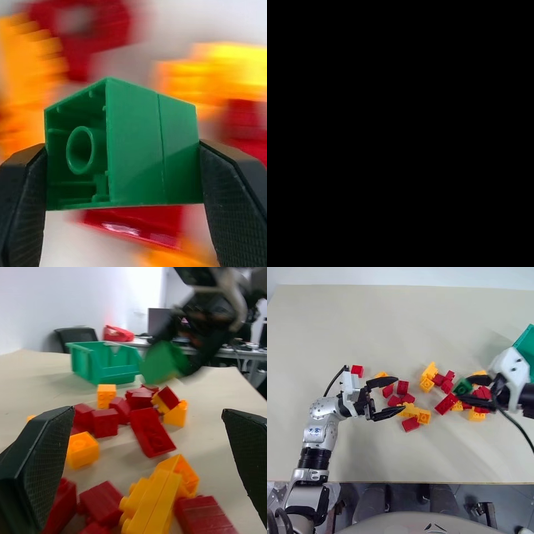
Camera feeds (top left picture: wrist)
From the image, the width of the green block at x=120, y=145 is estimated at 5.0 centimetres.
